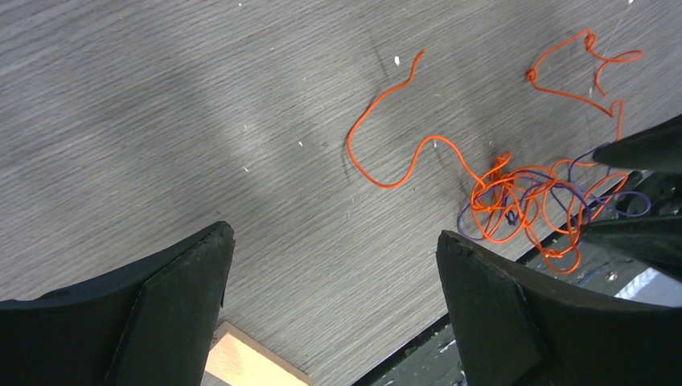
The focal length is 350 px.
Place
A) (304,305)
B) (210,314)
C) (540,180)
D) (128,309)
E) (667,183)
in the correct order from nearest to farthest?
(128,309)
(210,314)
(304,305)
(540,180)
(667,183)

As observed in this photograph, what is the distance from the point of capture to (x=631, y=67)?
0.300 meters

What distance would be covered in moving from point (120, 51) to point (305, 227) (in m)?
0.132

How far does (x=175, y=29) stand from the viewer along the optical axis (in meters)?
0.170

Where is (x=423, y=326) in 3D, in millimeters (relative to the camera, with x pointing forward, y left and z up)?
(268, -64, -102)

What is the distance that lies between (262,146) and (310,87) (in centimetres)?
4.4

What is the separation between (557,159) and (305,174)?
218mm

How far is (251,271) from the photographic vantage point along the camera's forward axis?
0.208 m

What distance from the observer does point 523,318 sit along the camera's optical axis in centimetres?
8.0

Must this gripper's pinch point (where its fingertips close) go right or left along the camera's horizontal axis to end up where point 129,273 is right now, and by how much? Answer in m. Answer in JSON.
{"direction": "left", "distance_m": 0.052}

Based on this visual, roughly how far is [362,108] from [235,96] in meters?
0.076

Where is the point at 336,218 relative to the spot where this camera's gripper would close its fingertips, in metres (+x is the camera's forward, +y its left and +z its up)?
(0.073, 0.000, 0.003)

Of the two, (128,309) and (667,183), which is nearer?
(128,309)

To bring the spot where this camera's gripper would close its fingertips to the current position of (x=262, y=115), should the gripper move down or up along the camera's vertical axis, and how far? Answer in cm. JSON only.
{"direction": "up", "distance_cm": 6.2}

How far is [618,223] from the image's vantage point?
191mm

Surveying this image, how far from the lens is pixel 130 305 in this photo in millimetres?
77

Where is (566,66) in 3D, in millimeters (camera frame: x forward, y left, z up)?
(272, -178, 101)

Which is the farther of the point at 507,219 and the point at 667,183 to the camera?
the point at 667,183

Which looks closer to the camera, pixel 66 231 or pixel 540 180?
pixel 66 231

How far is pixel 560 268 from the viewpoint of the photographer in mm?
315

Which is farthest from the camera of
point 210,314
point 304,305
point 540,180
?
point 540,180

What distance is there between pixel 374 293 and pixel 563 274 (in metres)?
0.196

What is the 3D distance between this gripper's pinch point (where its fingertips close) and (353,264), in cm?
9.0

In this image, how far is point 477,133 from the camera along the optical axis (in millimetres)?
251

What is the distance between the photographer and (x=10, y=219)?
0.526 feet

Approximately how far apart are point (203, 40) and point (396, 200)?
0.149 m

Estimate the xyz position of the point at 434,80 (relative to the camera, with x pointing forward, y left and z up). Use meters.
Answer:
(0.230, -0.062, 0.075)
